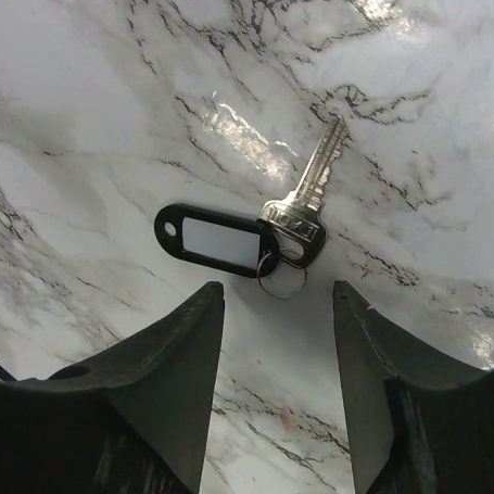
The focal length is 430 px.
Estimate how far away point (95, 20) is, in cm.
14.1
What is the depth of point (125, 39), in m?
0.141
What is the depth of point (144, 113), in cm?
14.8
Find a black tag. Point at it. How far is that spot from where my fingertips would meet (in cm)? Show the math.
Where the fingertips would meet: at (276, 292), depth ≈ 14.9 cm
Black tag: at (215, 239), depth ≈ 15.7 cm
Forward = object depth - fingertip depth = 15.7 - 14.9 = 0.8 cm
Right of the fingertips ≈ -2.3 cm
Down from the fingertips ≈ -1.8 cm
Distance = √(forward² + right² + down²) = √(0.8² + (-2.3)² + (-1.8)²) = 3.0 cm
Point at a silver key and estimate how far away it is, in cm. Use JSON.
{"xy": [292, 216], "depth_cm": 14.7}
